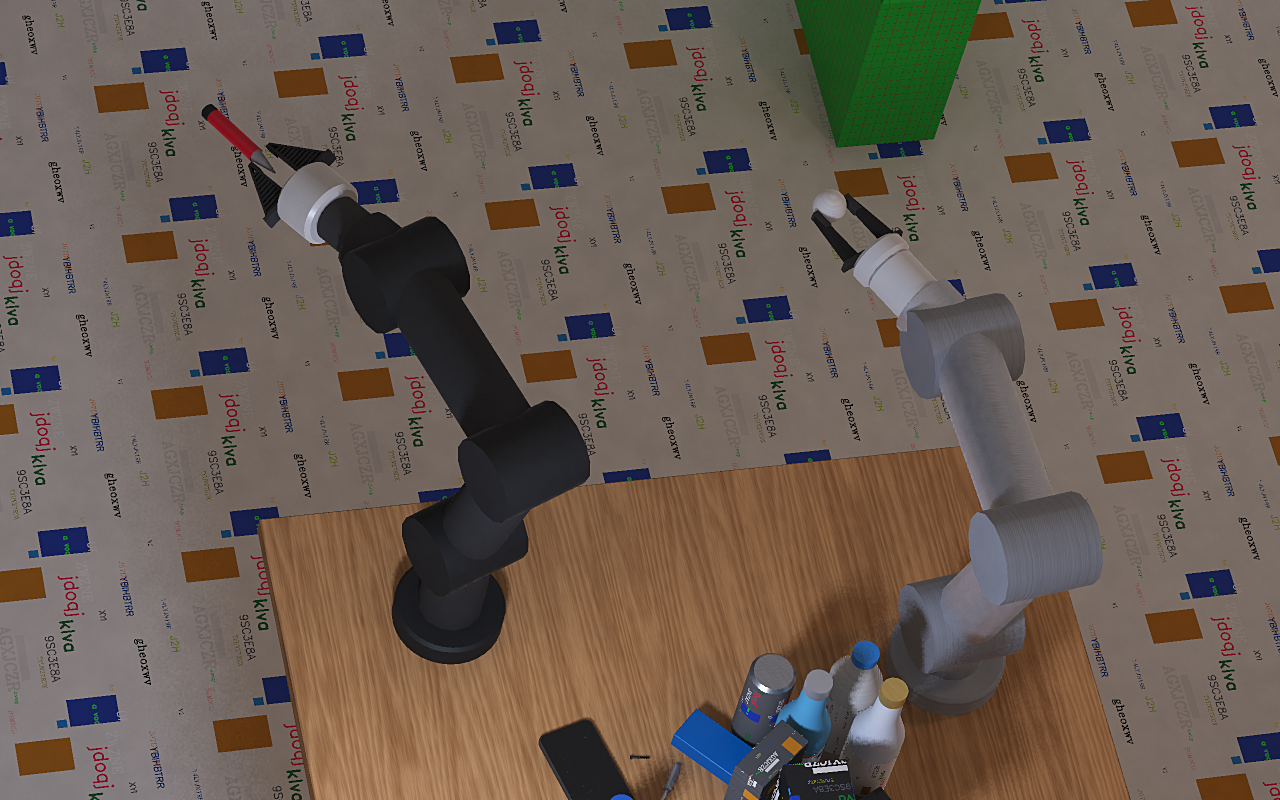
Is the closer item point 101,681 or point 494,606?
point 494,606

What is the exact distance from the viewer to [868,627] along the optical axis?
5422mm

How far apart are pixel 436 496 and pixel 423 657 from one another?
122.0 cm

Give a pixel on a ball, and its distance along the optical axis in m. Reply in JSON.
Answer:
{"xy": [830, 204], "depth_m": 5.445}

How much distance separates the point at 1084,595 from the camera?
658.5 cm

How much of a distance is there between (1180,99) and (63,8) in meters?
1.685

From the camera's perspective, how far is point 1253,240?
6.973 meters

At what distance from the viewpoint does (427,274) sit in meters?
5.086

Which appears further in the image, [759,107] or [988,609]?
[759,107]

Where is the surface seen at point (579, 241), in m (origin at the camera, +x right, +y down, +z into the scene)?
(-0.088, -0.230, 6.787)

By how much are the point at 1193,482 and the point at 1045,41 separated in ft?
2.613

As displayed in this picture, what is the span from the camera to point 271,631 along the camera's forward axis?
20.853 feet

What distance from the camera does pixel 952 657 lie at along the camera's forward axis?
17.319 ft

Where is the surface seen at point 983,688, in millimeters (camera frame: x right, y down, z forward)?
(393, 330, 5359)

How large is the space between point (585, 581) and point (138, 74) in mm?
1723

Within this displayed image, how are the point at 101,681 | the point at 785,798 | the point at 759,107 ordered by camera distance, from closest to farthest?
the point at 785,798 < the point at 101,681 < the point at 759,107

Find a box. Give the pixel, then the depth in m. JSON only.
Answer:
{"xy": [710, 745], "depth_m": 5.277}

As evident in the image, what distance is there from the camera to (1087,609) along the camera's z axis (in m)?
6.573

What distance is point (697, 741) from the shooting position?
5277mm
